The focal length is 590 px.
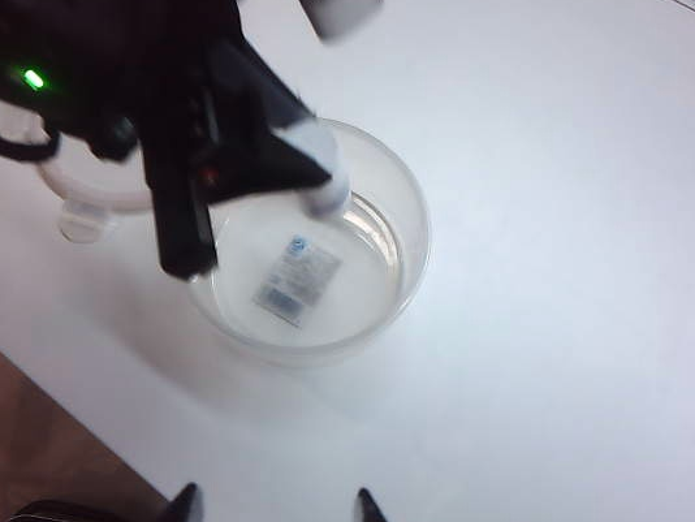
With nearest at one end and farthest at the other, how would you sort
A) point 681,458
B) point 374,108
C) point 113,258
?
point 681,458 < point 113,258 < point 374,108

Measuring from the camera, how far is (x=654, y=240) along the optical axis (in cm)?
43.2

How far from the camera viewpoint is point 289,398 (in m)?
0.391

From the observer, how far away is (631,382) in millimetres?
396

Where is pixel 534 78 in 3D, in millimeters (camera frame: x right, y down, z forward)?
(150, -146, 481)

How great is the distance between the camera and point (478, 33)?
497 mm

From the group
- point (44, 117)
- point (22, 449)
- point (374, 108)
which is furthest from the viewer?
point (22, 449)

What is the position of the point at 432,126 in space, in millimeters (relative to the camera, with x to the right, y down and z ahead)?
(67, -105, 466)

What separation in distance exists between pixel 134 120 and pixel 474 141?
311 millimetres

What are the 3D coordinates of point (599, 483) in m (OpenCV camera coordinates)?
(0.156, 0.138, 0.374)

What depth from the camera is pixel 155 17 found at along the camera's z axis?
0.202m

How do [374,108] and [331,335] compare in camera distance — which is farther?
[374,108]

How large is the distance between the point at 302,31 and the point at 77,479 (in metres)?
0.940

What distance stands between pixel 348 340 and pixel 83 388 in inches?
7.08

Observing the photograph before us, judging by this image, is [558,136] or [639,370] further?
[558,136]

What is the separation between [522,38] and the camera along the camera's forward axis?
495 millimetres

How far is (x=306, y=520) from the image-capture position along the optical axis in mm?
365

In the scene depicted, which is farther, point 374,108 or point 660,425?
point 374,108

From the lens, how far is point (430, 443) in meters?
0.381

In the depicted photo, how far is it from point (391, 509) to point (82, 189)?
0.315m

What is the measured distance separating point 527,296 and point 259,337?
0.188m

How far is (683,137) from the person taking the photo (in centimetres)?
46.2
